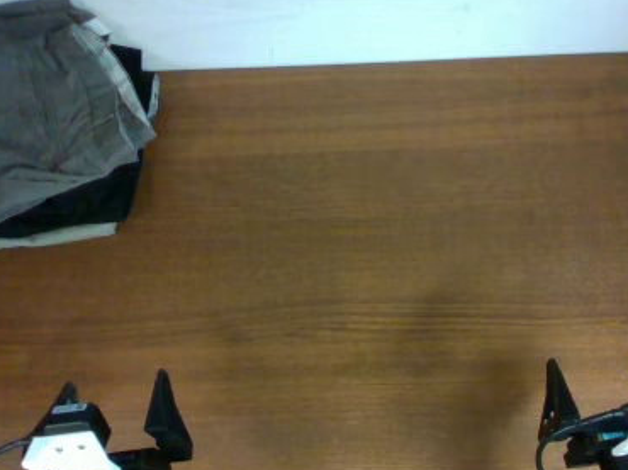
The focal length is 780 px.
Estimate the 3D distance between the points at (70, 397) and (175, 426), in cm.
11.3
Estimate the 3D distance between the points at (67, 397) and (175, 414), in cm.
11.1
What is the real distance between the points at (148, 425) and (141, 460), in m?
0.032
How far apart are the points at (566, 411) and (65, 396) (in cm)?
47.8
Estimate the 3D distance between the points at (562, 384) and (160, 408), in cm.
37.7
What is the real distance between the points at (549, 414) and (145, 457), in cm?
38.4
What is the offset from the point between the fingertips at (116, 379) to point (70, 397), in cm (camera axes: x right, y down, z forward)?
-4.6, 1.9, 0.1
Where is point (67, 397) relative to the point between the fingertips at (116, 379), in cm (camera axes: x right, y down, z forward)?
-4.7, 1.8, -0.5
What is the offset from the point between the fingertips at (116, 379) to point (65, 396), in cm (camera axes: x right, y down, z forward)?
-4.7, 1.6, -0.8
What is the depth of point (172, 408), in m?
0.751
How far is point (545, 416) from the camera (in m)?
0.755
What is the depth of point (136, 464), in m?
0.689
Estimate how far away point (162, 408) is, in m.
0.713
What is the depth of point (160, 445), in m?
0.710
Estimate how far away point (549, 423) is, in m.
0.747
